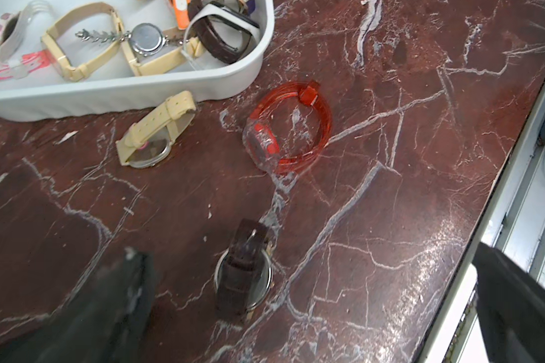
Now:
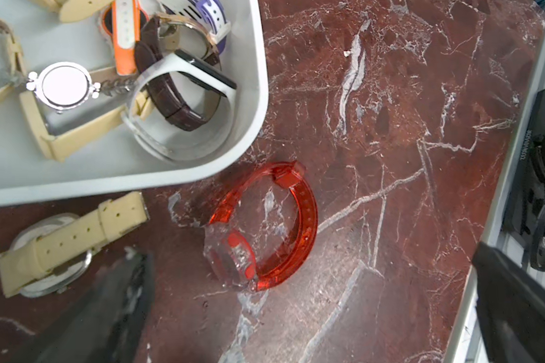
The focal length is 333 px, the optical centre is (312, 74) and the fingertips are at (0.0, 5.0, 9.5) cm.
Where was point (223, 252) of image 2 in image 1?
[252, 137]
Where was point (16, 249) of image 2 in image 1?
[125, 136]
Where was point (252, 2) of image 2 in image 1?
out of view
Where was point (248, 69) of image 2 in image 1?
[263, 9]
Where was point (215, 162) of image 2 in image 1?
[234, 66]
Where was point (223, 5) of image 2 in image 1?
out of view
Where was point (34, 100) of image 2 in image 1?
[129, 46]
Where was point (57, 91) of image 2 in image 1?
[142, 41]
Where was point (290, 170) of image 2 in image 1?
[306, 86]
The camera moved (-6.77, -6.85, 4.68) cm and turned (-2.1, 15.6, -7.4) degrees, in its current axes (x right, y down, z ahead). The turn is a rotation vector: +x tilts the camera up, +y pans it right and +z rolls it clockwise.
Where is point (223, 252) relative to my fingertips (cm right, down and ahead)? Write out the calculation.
In image 1: (252, 137)
Lens distortion: small
Corrected for the turn = (252, 137) rotated by (2.1, -15.6, 7.4) degrees = (144, 115)
Shift in y = 115 − 252 = -137 px
Pixels from centre = 115 − 74 = 41 px
Depth = (focal length × move down − pixels from centre × move ahead) / shift = (333 × (-6.85) − 41 × 4.68) / (-137) = (-2281.05 − 191.88) / (-137) = -2472.93 / (-137) = 18.1 cm
Right of the camera ≈ -4.8 cm
Down from the camera ≈ 9.1 cm
From the fingertips = (right, down, depth) − fingertips = (-4.8, 9.1, 18.1) − (0.0, 5.0, 9.5) = (-4.8, 4.1, 8.6) cm
Would the fingertips close on that exact spot? no
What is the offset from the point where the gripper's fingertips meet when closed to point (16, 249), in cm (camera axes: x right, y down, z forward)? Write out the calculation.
In image 1: (125, 136)
Lens distortion: small
Corrected for the turn = (125, 136) rotated by (2.1, -15.6, 7.4) degrees = (-26, 99)
Shift in y = 99 − 249 = -150 px
Pixels from centre = 99 − 74 = 25 px
Depth = (focal length × move down − pixels from centre × move ahead) / shift = (333 × (-6.85) − 25 × 4.68) / (-150) = (-2281.05 − 117) / (-150) = -2398.05 / (-150) = 16.0 cm
Right of the camera ≈ -14.3 cm
Down from the camera ≈ 7.9 cm
From the fingertips = (right, down, depth) − fingertips = (-14.3, 7.9, 16.0) − (0.0, 5.0, 9.5) = (-14.3, 2.9, 6.5) cm
Would the fingertips close on that exact spot? no
